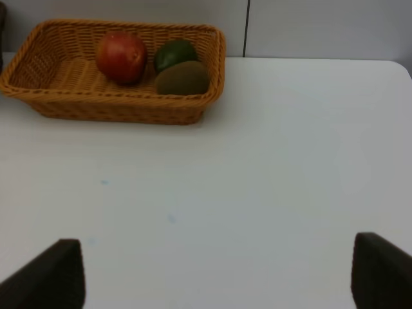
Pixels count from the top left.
How long is a straight line from the fingertips to the tan basket at (116, 109)?
1: 148 centimetres 2: 24 centimetres 3: 44 centimetres 4: 81 centimetres
3: 44 centimetres
